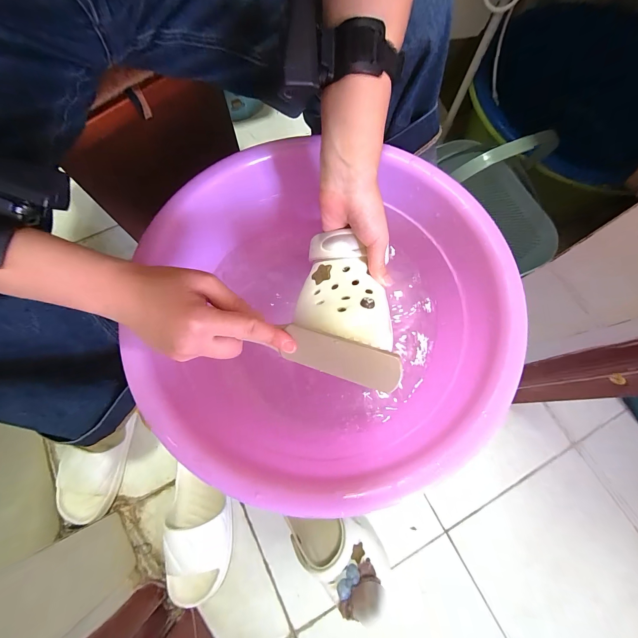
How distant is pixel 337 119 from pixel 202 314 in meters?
0.200

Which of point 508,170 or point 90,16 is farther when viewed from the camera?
point 508,170

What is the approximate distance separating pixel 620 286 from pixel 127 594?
0.801 m

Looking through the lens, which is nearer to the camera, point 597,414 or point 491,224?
point 491,224

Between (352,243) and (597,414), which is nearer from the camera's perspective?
(352,243)

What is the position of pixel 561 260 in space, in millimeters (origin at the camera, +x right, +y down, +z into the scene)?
(308, -76, 386)

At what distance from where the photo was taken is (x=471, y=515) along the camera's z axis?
1.821ft

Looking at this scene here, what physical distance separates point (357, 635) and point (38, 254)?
0.691 meters

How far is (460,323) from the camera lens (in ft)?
1.216

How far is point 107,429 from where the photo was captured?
0.411 m

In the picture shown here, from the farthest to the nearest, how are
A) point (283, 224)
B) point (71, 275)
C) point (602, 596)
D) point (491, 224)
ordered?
point (602, 596), point (283, 224), point (491, 224), point (71, 275)

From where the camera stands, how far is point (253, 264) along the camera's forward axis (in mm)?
464

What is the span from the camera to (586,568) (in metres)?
0.532

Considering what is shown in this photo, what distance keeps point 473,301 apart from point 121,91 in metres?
0.562

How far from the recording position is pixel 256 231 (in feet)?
1.489

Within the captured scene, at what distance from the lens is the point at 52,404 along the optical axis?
33.7 cm

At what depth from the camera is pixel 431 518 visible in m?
0.549

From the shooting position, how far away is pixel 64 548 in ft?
1.510

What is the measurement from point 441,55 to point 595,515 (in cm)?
77.7

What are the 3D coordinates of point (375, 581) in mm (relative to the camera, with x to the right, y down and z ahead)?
(84, 392, 454)

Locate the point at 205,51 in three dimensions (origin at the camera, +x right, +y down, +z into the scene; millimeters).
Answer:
(-140, -329, 358)

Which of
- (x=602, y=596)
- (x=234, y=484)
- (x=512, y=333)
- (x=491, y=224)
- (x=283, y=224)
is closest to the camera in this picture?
(x=234, y=484)

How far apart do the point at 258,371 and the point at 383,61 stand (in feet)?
1.168
